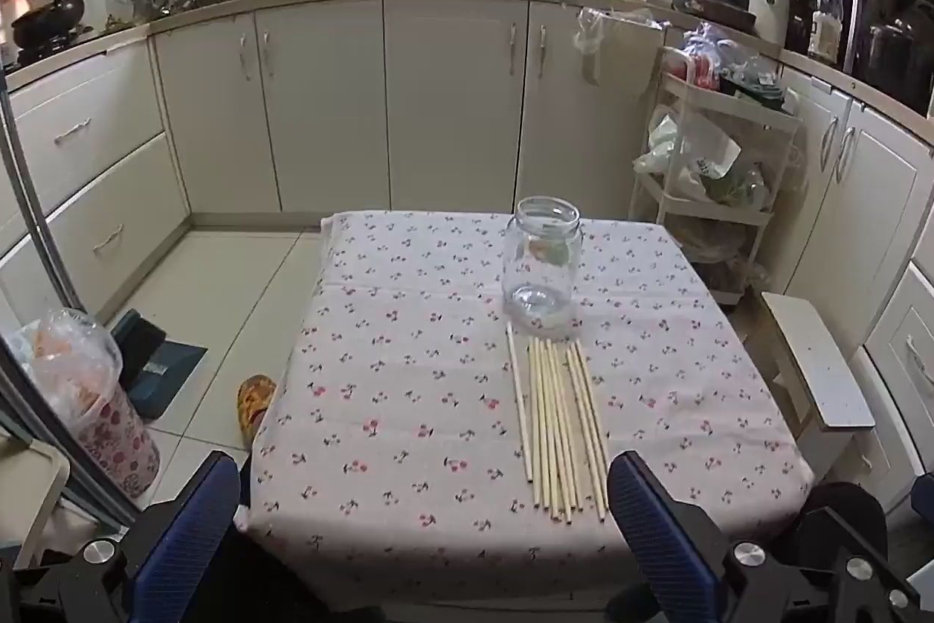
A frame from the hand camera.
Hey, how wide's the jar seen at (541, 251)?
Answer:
8.1 centimeters
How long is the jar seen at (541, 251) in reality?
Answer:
14.8 centimeters
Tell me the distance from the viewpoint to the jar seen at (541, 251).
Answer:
45.2 centimeters
